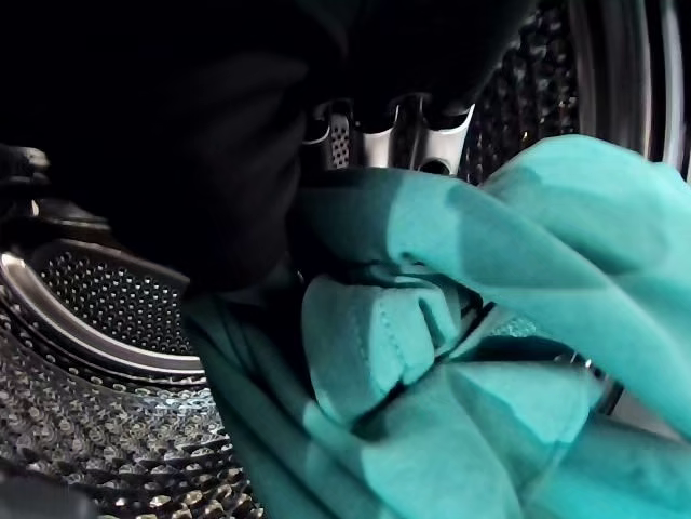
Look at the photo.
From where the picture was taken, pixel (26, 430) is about 31.2 centimetres away.
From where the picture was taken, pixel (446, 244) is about 6.5 centimetres away.
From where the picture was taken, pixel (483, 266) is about 6.4 centimetres away.
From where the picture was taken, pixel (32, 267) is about 38.5 centimetres away.
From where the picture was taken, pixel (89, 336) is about 41.4 centimetres away.
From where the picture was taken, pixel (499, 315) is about 6.9 centimetres away.
